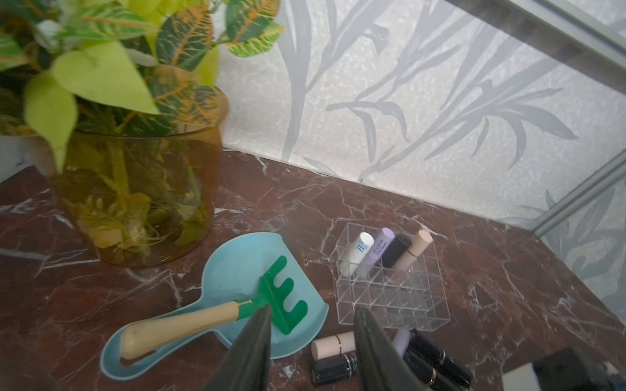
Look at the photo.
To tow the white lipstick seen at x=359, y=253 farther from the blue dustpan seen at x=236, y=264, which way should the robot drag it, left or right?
Right.

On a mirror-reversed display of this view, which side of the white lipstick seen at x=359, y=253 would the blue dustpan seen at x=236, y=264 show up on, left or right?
Right.

